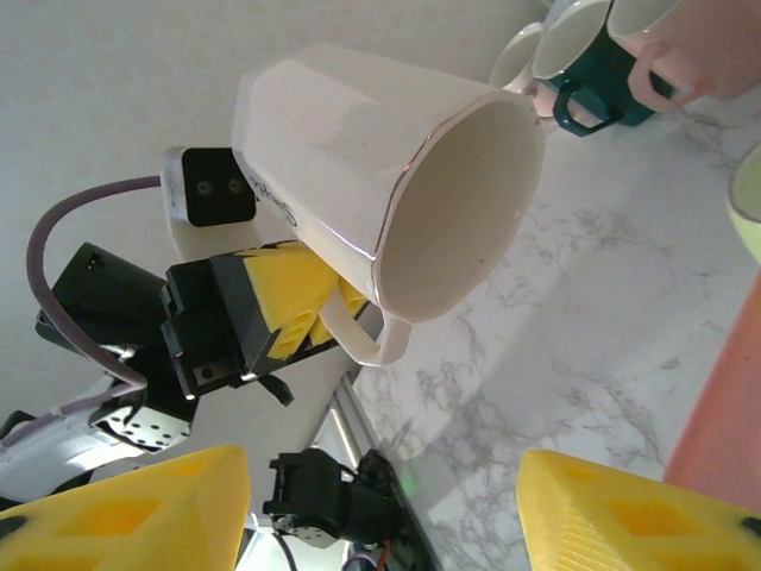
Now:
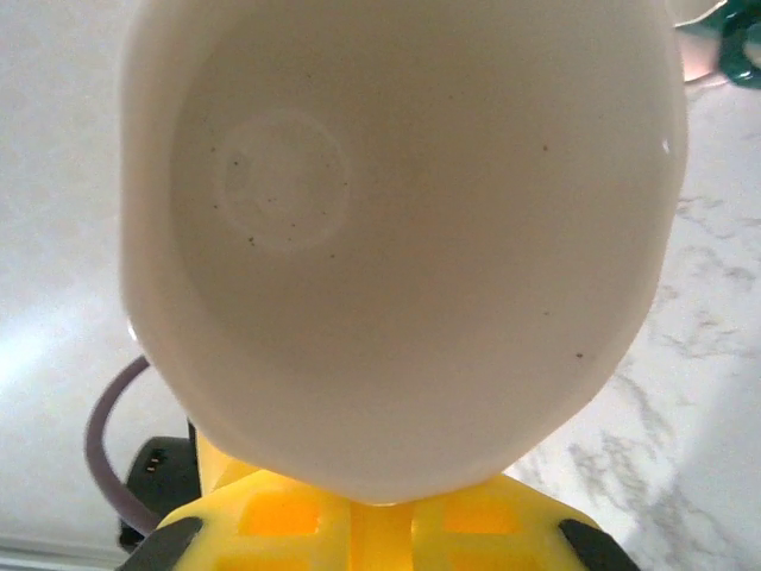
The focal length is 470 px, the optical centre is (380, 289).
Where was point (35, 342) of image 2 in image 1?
out of view
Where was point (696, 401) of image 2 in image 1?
[503, 335]
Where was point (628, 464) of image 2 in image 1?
[454, 379]
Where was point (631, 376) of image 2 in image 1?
[469, 319]
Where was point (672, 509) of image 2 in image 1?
[474, 405]
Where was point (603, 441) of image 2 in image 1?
[441, 365]
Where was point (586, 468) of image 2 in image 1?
[426, 385]
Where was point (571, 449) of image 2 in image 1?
[418, 372]
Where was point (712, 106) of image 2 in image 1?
[558, 140]
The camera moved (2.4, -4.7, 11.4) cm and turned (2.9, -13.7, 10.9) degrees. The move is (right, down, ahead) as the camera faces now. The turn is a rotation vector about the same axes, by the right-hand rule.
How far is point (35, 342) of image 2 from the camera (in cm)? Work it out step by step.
In image 1: out of view, so can't triangulate
Depth ≈ 60.0 cm
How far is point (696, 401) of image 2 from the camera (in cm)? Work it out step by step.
In image 1: (503, 335)
Lens distortion: small
Corrected for the turn = (503, 335) rotated by (-2.9, 13.7, -10.9) degrees = (644, 327)
Disparity in y = 327 - 401 = -74 px
Pixels from centre = 327 - 289 = 38 px
Depth = (focal length * move down - pixels from centre * move ahead) / disparity = (470 * (-4.7) - 38 * 11.4) / (-74) = (-2209 - 433.2) / (-74) = -2642.2 / (-74) = 35.7 cm
